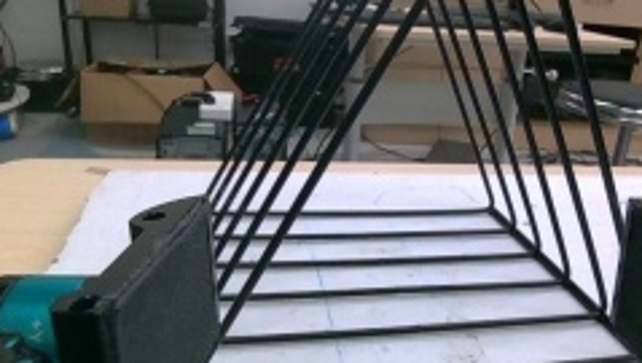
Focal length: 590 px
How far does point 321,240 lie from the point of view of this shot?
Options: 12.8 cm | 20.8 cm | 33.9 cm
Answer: 33.9 cm
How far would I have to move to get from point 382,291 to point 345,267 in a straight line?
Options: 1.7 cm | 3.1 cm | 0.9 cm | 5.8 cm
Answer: 3.1 cm
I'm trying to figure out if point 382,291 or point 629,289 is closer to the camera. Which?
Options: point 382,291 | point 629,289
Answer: point 629,289
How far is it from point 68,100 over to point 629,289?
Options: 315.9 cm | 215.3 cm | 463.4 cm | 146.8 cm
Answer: 315.9 cm
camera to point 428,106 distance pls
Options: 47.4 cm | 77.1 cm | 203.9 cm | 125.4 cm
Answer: 203.9 cm
